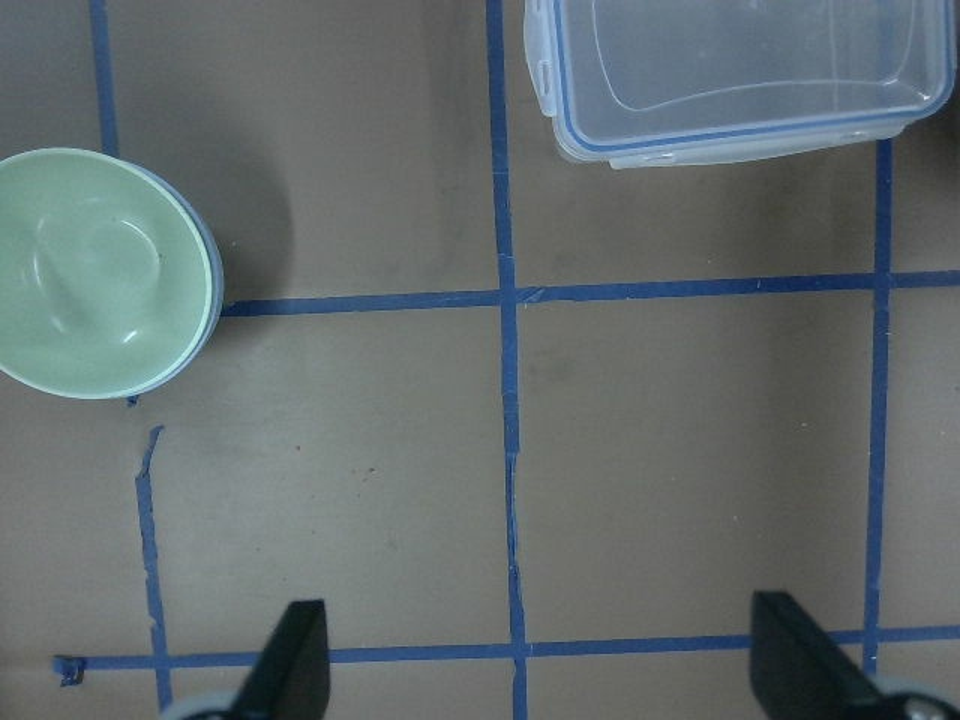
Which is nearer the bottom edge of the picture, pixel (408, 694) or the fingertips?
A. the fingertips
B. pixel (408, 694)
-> B. pixel (408, 694)
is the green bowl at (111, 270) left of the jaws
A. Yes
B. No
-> A. Yes
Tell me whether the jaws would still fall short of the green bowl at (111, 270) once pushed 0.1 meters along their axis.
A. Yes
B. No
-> A. Yes
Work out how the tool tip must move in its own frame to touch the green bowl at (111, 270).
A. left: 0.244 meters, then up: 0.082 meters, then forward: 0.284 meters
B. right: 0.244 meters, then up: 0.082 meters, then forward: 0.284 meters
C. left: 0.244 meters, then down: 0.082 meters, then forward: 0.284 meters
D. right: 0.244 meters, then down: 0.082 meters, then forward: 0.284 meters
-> A. left: 0.244 meters, then up: 0.082 meters, then forward: 0.284 meters
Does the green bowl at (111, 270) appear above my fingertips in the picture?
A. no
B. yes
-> B. yes
